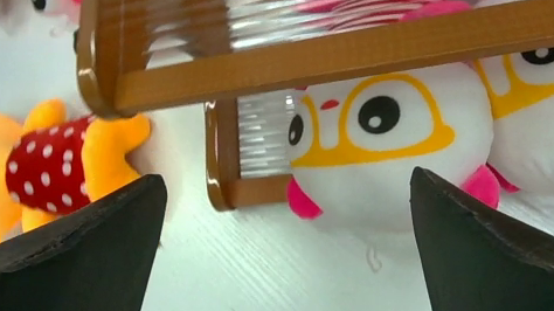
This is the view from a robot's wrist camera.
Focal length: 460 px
Operator: If you stood behind the camera looking the way it points, which hand would be on the side of the yellow-orange stuffed toy: right or left?
Robot: Left.
Operator: If you kept only the pixel columns with index above width / 2, would the yellow-orange stuffed toy still be visible?
Robot: No.
